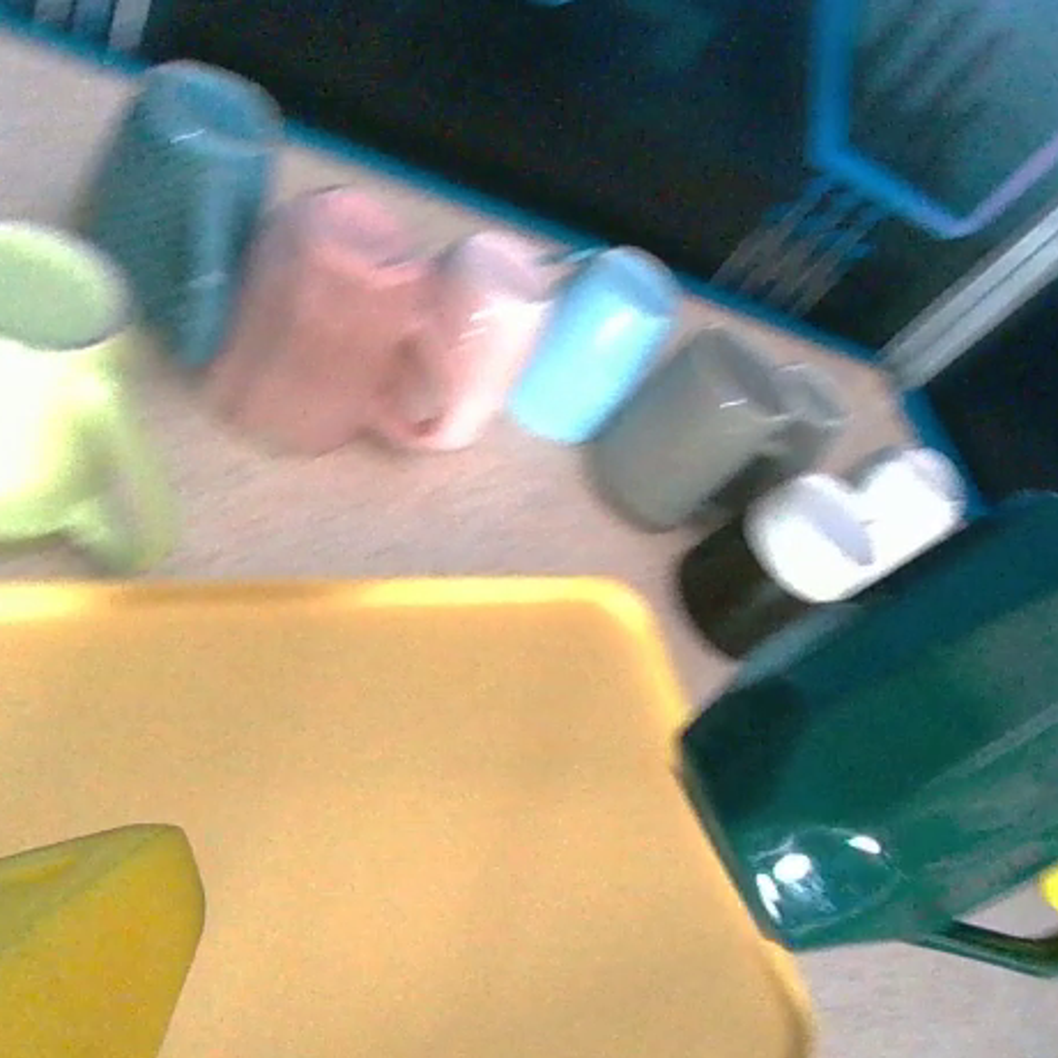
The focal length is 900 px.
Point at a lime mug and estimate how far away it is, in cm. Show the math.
Location: (17, 442)
Opposite edges: (32, 224), (32, 537)
Size in pixels = 537 - 224 = 313 px
Physical size ≈ 11.0 cm
Distance from the camera = focal length · physical size / size in pixels = 900 · 11.0 / 313 = 31.6 cm
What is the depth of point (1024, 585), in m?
0.197
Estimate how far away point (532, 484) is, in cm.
53.6
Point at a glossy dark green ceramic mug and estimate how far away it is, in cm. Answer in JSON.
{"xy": [1024, 695], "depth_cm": 18.8}
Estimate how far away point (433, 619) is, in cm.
43.5
